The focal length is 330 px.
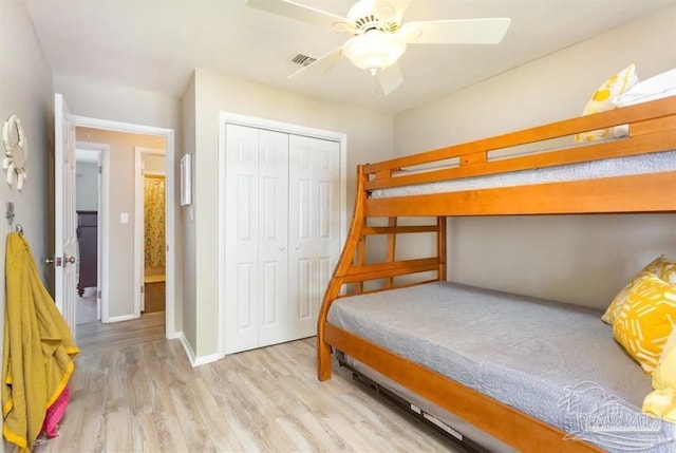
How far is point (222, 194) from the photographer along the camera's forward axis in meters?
2.73

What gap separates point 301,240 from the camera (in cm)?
320

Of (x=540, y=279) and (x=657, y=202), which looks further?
(x=540, y=279)

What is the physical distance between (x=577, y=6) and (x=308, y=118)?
2.12 meters

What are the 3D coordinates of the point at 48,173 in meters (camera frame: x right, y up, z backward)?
(-2.22, 0.40, -2.51)

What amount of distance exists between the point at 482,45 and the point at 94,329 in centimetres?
437

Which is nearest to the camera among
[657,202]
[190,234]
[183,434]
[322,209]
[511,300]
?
[657,202]

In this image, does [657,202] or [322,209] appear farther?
[322,209]

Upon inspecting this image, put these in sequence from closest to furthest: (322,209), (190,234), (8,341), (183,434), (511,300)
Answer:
(8,341), (183,434), (511,300), (190,234), (322,209)

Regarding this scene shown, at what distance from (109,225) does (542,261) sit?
14.1 ft

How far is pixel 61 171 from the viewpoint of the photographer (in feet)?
6.82

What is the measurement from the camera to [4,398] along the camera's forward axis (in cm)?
141

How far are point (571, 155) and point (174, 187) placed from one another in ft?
10.3

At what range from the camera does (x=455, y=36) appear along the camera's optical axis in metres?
1.43

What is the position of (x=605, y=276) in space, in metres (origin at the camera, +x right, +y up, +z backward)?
(1.74, -0.32, -2.14)

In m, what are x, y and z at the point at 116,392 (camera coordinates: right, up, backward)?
(-1.47, -1.10, -2.18)

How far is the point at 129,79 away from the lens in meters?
2.77

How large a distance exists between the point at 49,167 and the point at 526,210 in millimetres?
3291

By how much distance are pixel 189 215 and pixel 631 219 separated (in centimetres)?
318

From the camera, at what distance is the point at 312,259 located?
3.27 metres

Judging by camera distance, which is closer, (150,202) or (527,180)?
(527,180)

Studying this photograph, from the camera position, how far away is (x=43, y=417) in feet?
5.06

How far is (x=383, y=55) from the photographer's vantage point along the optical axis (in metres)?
1.42
